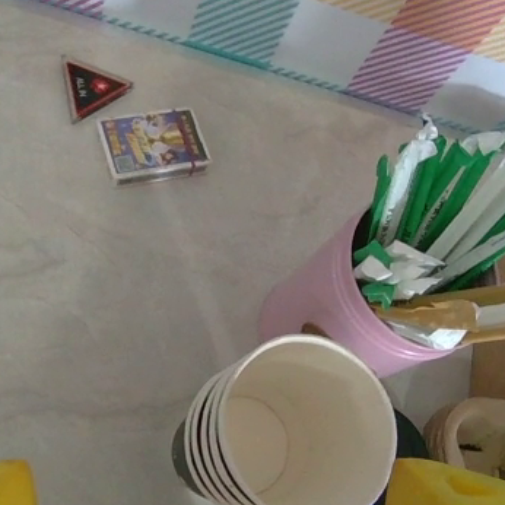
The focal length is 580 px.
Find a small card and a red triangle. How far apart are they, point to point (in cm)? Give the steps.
Small card: pixel (158, 145), depth: about 49.1 cm
Red triangle: pixel (92, 89), depth: about 50.9 cm
Difference in the image plane: about 8.0 cm
Depth difference = 50.9 - 49.1 = 1.8 cm
Distance = sqrt(difference in the image plane^2 + depth difference^2) = sqrt(8.0^2 + 1.8^2) = 8.2 cm
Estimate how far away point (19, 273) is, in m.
0.44
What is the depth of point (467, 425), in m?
0.42
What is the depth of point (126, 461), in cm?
40.8
